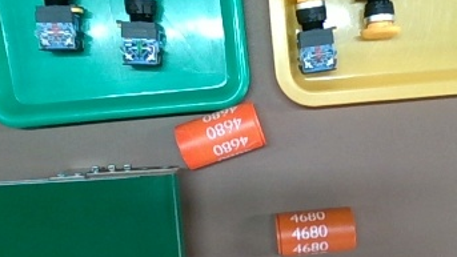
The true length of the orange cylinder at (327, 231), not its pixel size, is 7.9 cm.
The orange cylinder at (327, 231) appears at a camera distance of 51.8 cm.
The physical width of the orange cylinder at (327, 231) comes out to 4.3 cm.
